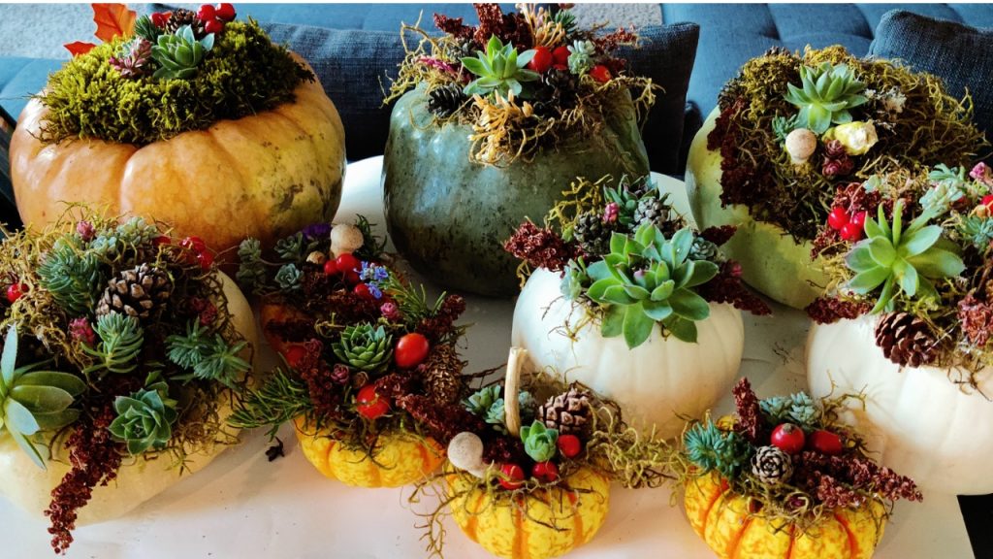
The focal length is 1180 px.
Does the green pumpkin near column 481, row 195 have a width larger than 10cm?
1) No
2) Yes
2
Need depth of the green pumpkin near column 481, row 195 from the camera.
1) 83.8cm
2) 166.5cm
1
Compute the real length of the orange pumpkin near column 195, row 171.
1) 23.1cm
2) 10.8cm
1
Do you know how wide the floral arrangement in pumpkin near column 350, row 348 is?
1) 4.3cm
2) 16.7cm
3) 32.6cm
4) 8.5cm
2
